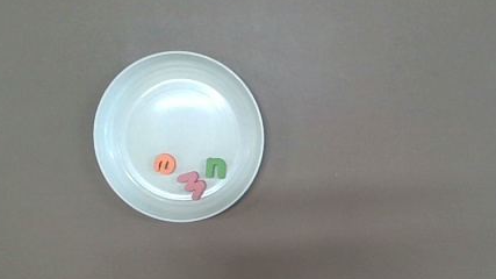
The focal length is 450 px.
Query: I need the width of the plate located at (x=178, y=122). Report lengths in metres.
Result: About 0.20 metres.
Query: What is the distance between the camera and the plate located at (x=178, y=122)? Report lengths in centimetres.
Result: About 54 centimetres.
